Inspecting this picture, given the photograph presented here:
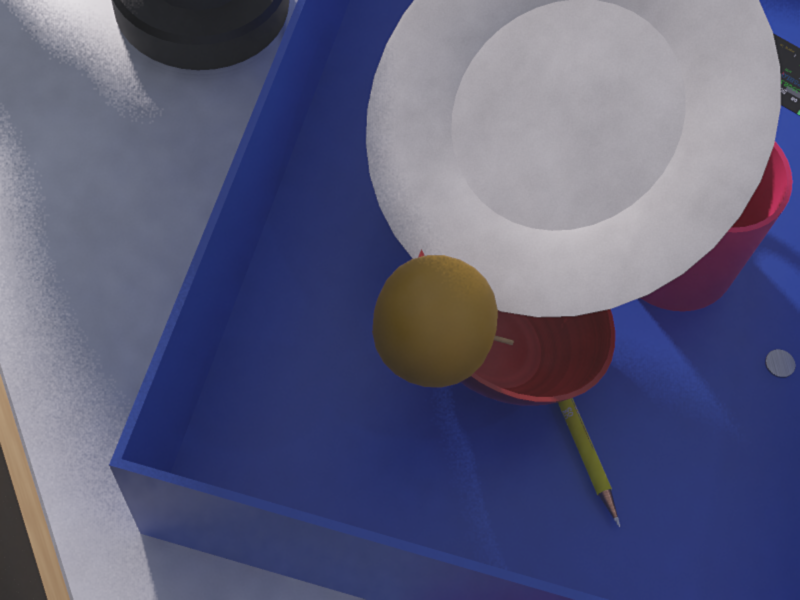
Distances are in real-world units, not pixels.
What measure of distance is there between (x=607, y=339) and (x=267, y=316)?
206 mm

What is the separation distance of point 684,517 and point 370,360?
0.207 meters

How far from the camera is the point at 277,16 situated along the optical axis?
80.7 cm

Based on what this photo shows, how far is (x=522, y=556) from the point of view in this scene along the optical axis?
672mm

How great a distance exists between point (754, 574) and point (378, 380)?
9.63 inches

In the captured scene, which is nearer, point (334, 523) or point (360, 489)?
point (334, 523)

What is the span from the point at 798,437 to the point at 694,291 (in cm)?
10.8

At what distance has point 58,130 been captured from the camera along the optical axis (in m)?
0.780

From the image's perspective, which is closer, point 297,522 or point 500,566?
point 297,522

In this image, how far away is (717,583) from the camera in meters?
0.673

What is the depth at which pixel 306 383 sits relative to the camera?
27.92 inches

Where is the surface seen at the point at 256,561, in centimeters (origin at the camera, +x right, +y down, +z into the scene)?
(-7.9, 14.3, 64.8)

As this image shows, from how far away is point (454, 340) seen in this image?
1.897ft

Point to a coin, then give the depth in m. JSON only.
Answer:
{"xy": [780, 363], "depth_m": 0.736}

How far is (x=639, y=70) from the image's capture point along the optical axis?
0.654 m

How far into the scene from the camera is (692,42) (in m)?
0.641

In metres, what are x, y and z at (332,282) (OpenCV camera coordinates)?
(-0.042, -0.011, 0.741)

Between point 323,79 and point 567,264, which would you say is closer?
point 567,264
